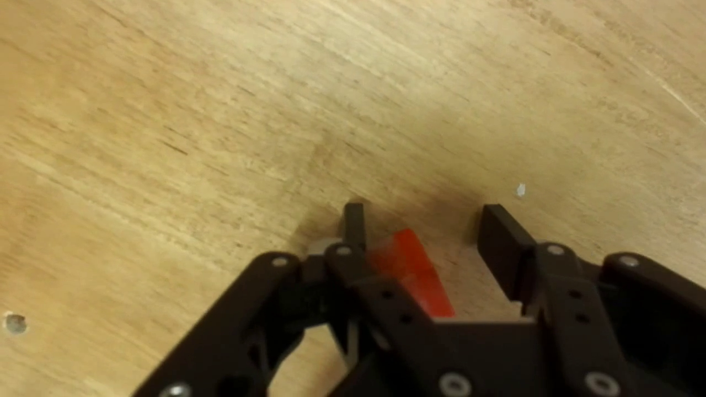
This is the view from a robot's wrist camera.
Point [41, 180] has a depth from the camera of 0.168 metres.
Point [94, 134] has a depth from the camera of 0.164 metres.
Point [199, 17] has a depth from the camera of 0.155 metres.
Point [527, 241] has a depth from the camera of 0.134 metres.
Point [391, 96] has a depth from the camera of 0.160 metres.
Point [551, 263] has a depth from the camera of 0.119 metres.
